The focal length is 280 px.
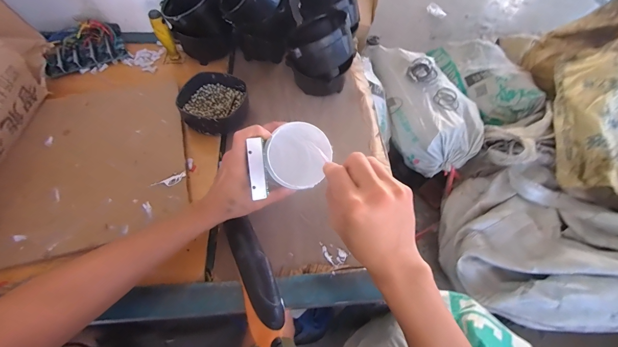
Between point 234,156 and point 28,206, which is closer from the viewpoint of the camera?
point 234,156

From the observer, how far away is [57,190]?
456mm

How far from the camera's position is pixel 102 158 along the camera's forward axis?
493 millimetres

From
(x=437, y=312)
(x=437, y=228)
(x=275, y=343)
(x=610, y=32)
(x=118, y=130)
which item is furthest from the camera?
(x=610, y=32)

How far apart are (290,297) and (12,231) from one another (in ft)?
1.39

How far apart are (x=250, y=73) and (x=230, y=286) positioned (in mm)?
461

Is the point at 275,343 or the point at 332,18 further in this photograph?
the point at 332,18

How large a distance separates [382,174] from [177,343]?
3.543ft

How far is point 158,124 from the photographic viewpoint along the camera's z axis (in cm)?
53.8

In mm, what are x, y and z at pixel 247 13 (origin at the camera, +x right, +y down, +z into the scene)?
(-123, -320, 570)

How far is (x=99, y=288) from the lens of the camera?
1.039ft

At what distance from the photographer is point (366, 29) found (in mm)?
1789

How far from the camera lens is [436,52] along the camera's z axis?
179.1 centimetres

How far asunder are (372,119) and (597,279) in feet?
3.09

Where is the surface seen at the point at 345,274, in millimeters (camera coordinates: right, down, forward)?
(53, 147, 414)

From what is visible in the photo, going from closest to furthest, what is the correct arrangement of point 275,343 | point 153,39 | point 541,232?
point 275,343 → point 153,39 → point 541,232

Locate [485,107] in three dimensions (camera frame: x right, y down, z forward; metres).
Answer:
(0.927, -0.344, 1.491)

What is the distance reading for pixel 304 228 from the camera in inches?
18.17

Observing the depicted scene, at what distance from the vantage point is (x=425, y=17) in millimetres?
2371

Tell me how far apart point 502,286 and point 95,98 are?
130.6 centimetres

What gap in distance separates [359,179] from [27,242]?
0.49 meters

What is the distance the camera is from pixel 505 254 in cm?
103.0

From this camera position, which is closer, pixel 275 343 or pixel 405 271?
pixel 405 271
